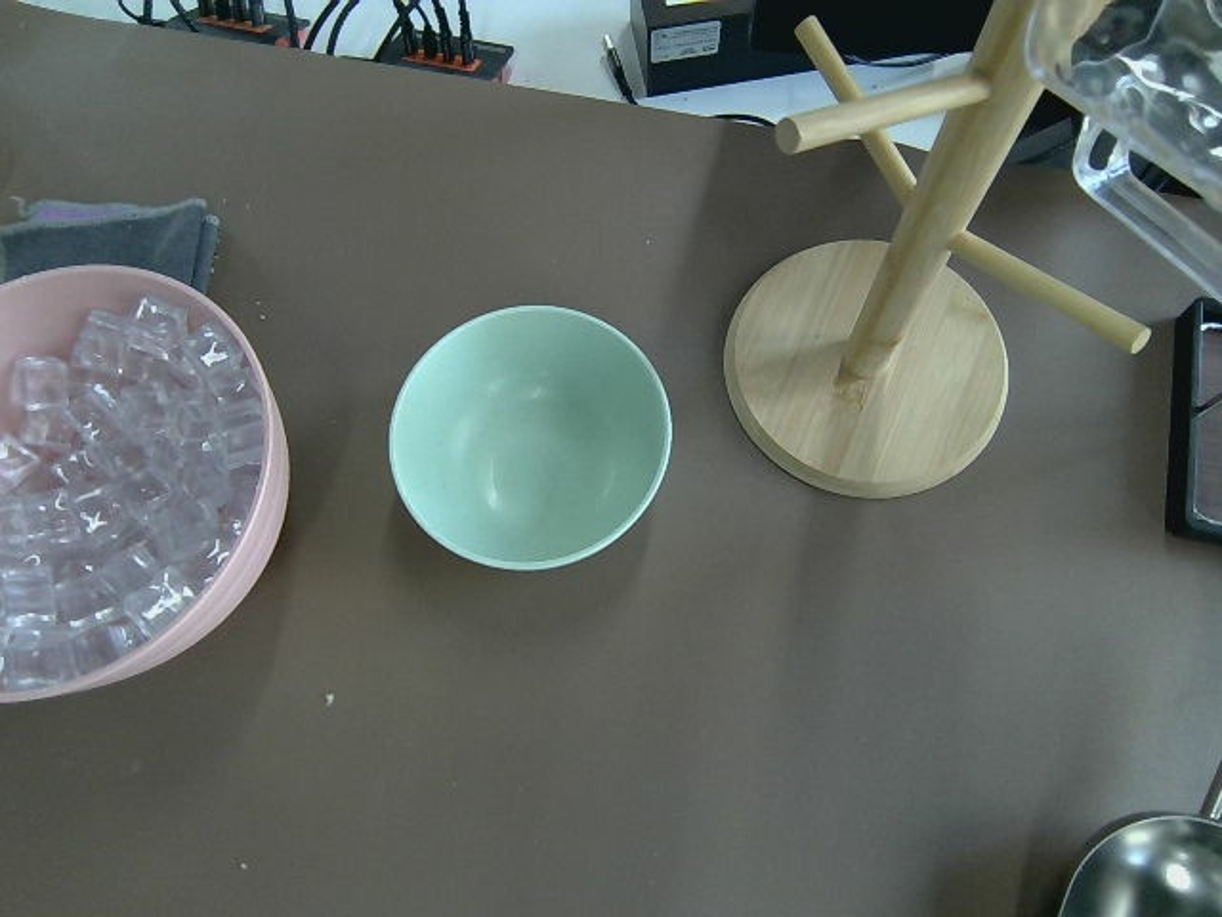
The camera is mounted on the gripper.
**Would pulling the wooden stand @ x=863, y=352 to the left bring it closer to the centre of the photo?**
yes

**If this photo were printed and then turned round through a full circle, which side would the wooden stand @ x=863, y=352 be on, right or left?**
right

